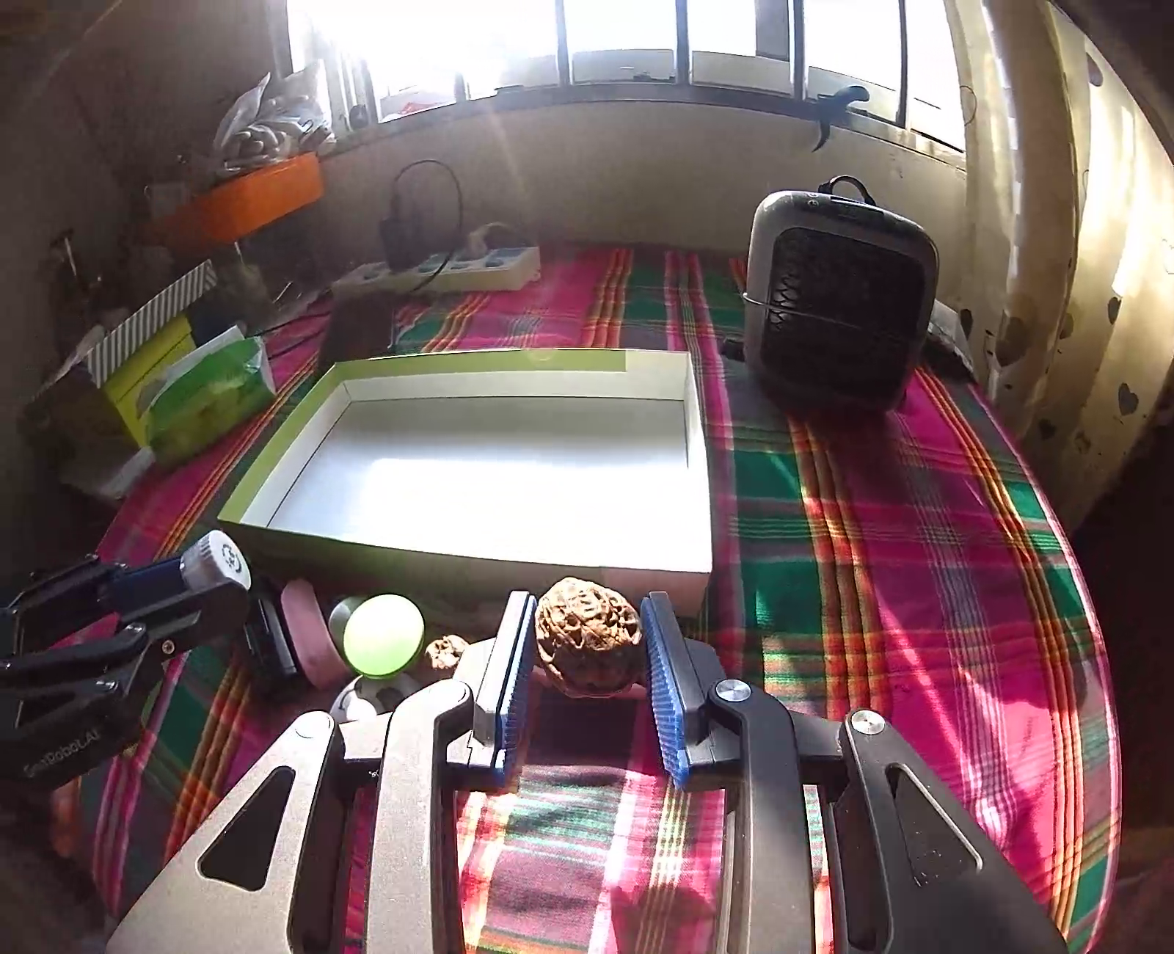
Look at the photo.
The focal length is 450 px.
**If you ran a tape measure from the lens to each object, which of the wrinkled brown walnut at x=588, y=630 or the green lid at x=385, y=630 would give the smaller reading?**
The wrinkled brown walnut.

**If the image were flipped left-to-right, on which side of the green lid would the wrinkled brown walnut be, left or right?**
Left.

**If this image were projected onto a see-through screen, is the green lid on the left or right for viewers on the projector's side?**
Left.

